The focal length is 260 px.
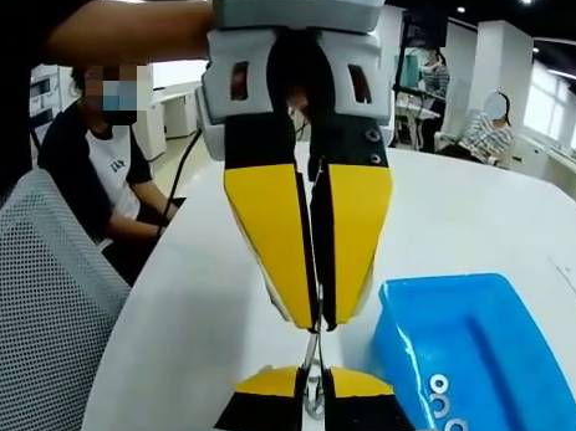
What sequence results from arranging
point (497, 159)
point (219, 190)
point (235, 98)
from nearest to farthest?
point (235, 98), point (219, 190), point (497, 159)

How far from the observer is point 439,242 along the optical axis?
0.958 feet

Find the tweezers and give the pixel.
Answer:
(314, 347)

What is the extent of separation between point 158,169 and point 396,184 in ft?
9.51

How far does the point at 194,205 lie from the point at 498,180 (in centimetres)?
71.4

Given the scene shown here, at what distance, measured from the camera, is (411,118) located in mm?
1963

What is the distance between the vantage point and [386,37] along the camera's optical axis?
326.0cm

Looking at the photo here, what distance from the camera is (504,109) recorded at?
1425 mm

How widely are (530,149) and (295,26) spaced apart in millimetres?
3482

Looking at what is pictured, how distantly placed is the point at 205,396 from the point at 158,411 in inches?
1.53

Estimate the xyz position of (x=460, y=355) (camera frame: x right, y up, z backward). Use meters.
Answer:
(0.138, -0.110, -0.155)

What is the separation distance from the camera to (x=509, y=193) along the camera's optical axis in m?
0.47

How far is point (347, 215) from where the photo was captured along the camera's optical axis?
0.07m

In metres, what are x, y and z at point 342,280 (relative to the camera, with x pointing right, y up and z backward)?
(0.015, -0.018, -0.069)

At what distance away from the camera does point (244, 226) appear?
72 mm

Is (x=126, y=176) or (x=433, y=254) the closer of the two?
(x=433, y=254)

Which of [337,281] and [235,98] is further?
[235,98]

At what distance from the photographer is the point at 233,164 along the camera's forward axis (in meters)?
0.08
